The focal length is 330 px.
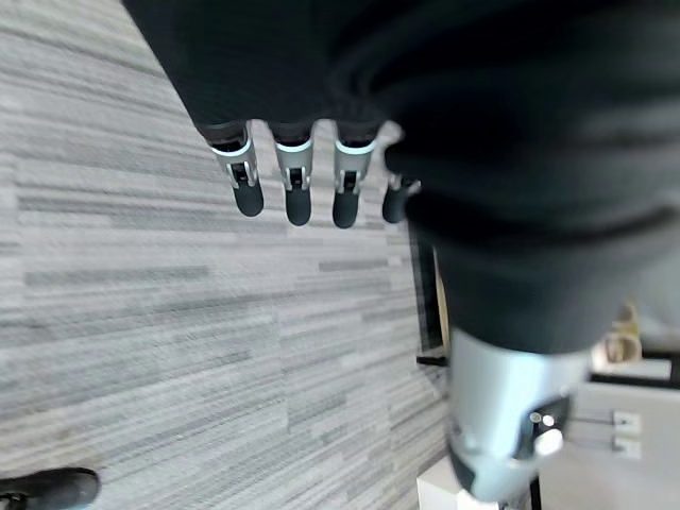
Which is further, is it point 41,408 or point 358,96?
point 41,408

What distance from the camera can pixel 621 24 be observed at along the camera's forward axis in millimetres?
39

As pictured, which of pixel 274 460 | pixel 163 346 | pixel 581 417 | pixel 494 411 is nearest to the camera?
pixel 494 411

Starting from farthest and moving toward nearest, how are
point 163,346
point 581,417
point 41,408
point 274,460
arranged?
point 581,417 > point 274,460 > point 163,346 > point 41,408

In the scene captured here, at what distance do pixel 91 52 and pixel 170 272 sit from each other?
39.0cm

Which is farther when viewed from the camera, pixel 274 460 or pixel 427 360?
pixel 427 360

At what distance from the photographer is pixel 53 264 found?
0.50 m

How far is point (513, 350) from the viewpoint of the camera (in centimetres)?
7.4

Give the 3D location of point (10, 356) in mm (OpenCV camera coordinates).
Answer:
(-475, 115, 459)

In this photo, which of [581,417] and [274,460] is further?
[581,417]

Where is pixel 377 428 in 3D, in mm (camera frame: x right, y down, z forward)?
(83, 445, 962)

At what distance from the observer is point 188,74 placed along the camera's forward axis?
72mm

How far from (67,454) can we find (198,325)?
0.862 feet

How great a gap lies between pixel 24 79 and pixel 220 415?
0.65 m

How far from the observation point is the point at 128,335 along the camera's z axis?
563 mm

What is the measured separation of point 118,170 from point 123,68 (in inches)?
7.37

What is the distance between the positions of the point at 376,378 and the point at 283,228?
51.4cm

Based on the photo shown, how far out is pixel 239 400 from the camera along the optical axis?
0.69 m

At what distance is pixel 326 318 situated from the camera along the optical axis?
872mm

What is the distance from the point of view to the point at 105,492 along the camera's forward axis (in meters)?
0.52

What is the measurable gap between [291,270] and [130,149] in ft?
1.29

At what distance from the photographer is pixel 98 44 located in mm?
561

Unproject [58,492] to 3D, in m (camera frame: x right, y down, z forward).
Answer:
(-0.412, 0.309, 0.463)
